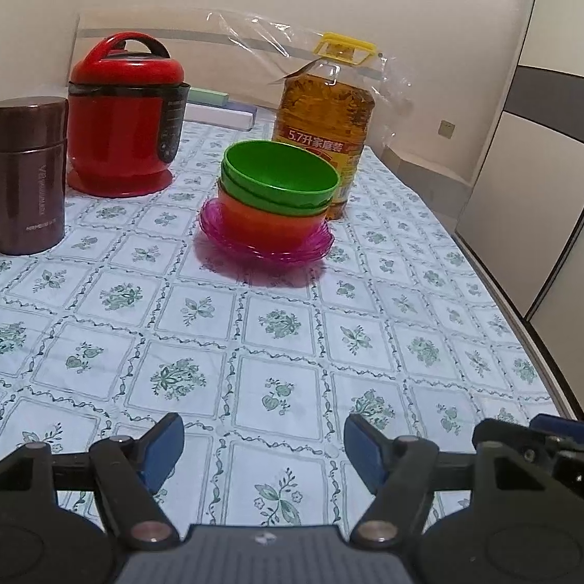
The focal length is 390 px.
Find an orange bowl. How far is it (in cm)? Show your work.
Pixel: (267, 232)
Edges: (223, 213), (309, 235)
Apparent span = sqrt((309 - 223)^2 + (235 - 213)^2) = 89 px
Actual span ≈ 10.9 cm
Depth = focal length * actual span / apparent span = 390 * 10.9 / 89 = 47.8 cm
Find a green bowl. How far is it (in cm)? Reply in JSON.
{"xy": [281, 173], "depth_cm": 51.0}
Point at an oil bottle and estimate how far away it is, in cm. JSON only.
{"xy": [327, 103], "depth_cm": 55.3}
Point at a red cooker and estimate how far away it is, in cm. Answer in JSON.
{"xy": [126, 98], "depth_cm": 48.9}
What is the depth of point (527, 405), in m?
0.387
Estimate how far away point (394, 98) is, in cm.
162.4
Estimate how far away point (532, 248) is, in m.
1.374
